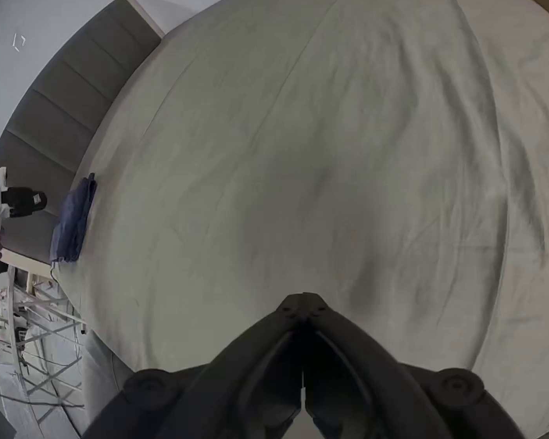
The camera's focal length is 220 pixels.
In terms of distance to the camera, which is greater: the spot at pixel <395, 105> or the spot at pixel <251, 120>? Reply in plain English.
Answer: The spot at pixel <251, 120> lies farther out.
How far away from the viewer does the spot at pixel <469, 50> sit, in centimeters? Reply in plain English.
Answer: Somewhere near 13.1 centimetres.
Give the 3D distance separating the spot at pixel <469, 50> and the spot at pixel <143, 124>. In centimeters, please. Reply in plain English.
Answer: Approximately 52.6 centimetres.
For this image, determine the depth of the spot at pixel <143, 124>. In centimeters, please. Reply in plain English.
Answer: It's 36.0 centimetres away.
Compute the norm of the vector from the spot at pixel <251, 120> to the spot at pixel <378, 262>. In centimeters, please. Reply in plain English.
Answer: It's about 18.8 centimetres.
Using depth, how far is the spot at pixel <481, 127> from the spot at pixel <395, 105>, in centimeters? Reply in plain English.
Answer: I'd say 7.9 centimetres.
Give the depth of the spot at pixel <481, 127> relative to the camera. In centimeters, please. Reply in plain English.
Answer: It's 11.5 centimetres away.
